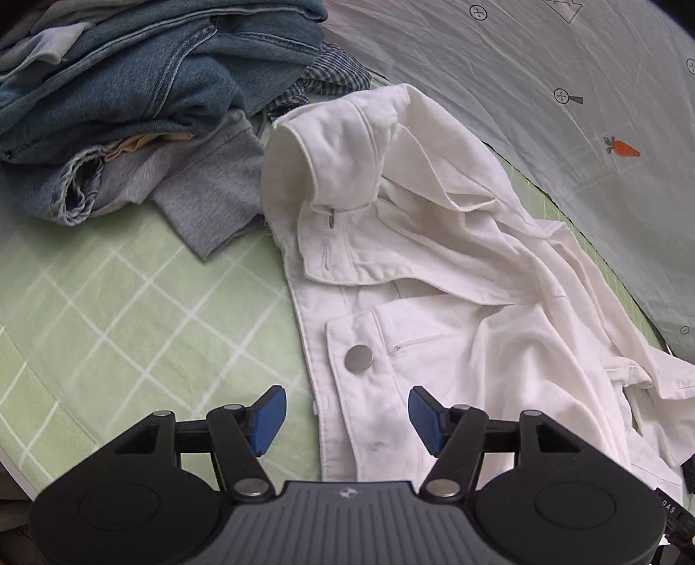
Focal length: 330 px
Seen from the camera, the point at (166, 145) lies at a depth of 0.173 m.
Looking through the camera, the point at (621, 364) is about 0.278 m away.
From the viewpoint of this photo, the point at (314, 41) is 0.222 m away.
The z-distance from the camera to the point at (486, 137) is 0.447 m.
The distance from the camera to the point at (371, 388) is 0.185 m.
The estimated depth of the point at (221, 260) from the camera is 0.202 m.
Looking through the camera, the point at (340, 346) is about 0.194 m away.
